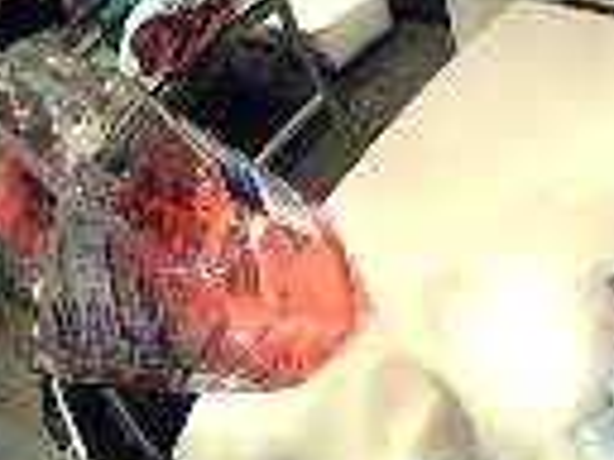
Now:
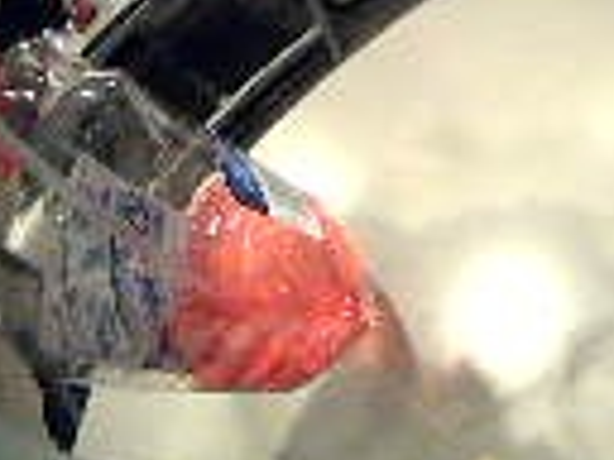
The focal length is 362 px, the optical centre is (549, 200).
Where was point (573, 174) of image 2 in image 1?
[540, 195]
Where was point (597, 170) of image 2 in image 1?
[555, 190]
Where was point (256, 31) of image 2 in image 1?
[263, 103]
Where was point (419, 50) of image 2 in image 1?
[431, 124]
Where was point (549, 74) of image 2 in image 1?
[519, 131]
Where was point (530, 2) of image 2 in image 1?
[501, 78]
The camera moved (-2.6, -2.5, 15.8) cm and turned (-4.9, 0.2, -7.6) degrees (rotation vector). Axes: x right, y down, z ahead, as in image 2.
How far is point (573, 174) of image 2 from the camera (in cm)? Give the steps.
Match in image 1: (540, 195)
Lens distortion: small
With the camera's turn undone = (540, 195) rotated by (4.9, -0.2, 7.6) degrees = (541, 163)
Disparity in x = 541 − 573 = -32 px
Pixels from centre = 541 − 549 = -8 px
Depth = (focal length × move right − pixels from centre × move ahead) / disparity = (362 × (-2.6) − (-8) × 15.8) / (-32) = (-941.2 − (-126.4)) / (-32) = -814.8 / (-32) = 25.5 cm
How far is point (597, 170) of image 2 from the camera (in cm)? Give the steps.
Match in image 1: (555, 190)
Lens distortion: small
With the camera's turn undone = (555, 190) rotated by (4.9, -0.2, 7.6) degrees = (557, 160)
Disparity in x = 557 − 597 = -40 px
Pixels from centre = 557 − 549 = 8 px
Depth = (focal length × move right − pixels from centre × move ahead) / disparity = (362 × (-2.6) − 8 × 15.8) / (-40) = (-941.2 − 126.4) / (-40) = -1067.6 / (-40) = 26.7 cm
